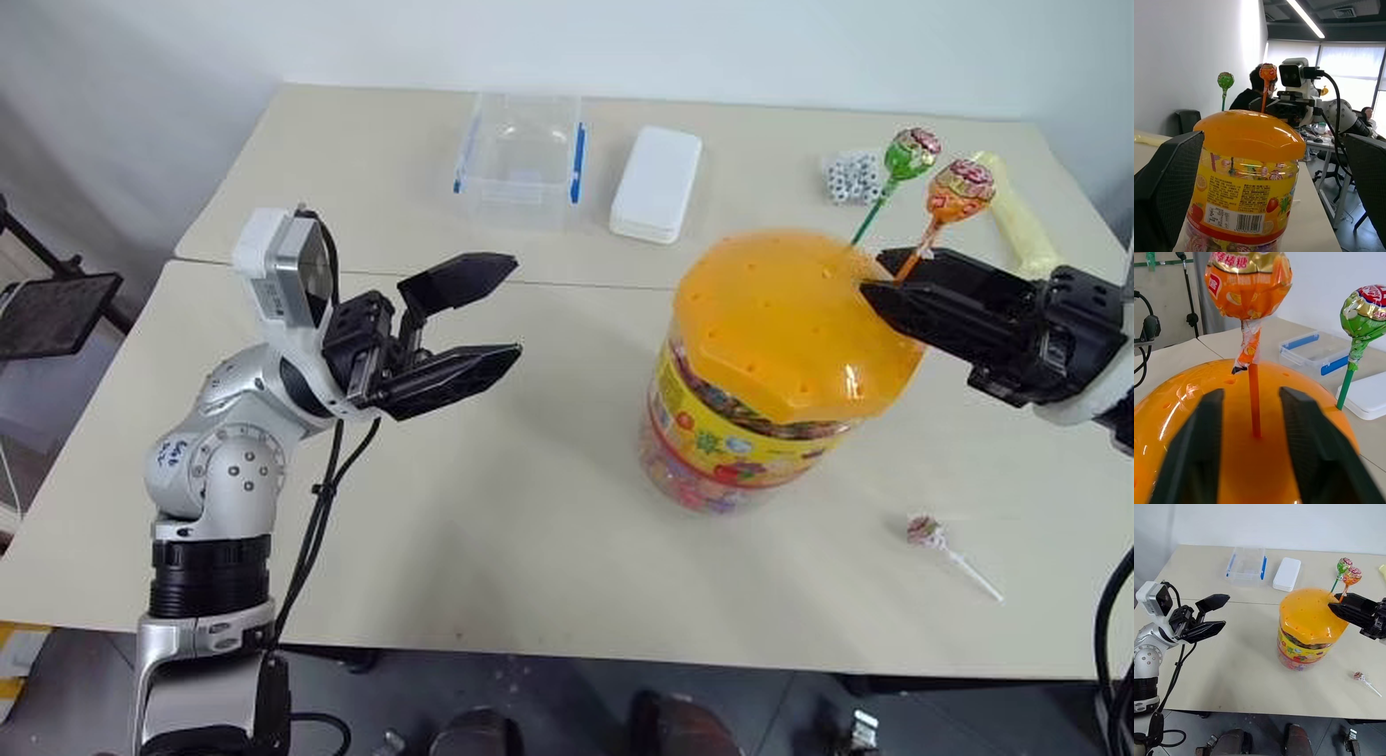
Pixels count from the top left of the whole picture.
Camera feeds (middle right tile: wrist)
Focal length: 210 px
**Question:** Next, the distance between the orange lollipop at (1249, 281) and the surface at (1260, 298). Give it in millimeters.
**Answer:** 7 millimeters

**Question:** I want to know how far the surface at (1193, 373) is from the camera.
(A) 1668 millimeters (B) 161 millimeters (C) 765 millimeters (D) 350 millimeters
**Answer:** B

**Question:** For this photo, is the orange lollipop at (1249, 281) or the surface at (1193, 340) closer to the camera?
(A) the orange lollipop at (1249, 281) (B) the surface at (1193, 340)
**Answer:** A

